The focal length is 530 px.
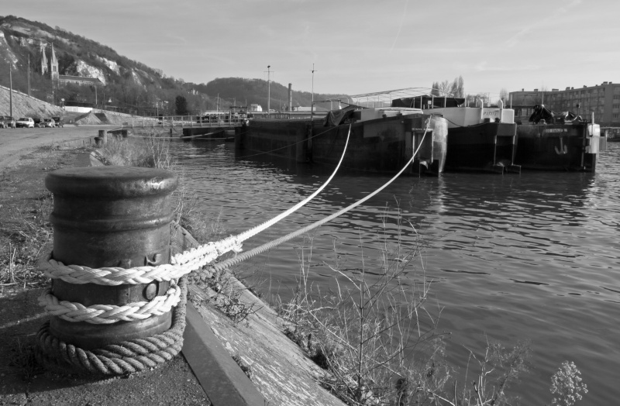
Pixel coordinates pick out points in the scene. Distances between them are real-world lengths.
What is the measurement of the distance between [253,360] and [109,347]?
93 cm

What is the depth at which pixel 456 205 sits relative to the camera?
50.5 feet

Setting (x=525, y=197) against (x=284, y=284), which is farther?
(x=525, y=197)

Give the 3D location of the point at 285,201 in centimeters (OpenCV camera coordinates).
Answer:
(-74, -4, 1611)

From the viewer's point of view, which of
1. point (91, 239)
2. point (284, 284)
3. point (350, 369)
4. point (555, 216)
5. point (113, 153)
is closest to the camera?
point (91, 239)

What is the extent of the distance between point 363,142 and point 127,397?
75.5 feet

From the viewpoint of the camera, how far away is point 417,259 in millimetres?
8406

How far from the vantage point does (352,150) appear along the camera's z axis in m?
25.6

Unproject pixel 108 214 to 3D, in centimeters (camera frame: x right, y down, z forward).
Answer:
(-86, 5, 228)

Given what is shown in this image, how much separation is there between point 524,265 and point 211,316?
6.89 m

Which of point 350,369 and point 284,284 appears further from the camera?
point 284,284

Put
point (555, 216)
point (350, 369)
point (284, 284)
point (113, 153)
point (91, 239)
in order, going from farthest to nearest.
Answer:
point (113, 153) > point (555, 216) > point (284, 284) > point (350, 369) > point (91, 239)

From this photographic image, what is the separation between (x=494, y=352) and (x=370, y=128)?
780 inches

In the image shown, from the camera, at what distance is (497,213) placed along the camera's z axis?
1420cm

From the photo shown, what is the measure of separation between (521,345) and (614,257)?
17.9 ft

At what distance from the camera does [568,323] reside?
6.32 metres

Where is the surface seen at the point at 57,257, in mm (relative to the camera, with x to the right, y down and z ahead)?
(-1136, 246, 2398)

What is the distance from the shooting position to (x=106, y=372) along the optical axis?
2273 millimetres

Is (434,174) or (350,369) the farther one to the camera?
(434,174)

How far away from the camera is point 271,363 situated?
126 inches

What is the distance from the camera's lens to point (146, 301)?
2398 mm

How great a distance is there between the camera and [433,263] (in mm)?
8742

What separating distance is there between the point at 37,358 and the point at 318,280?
5370mm
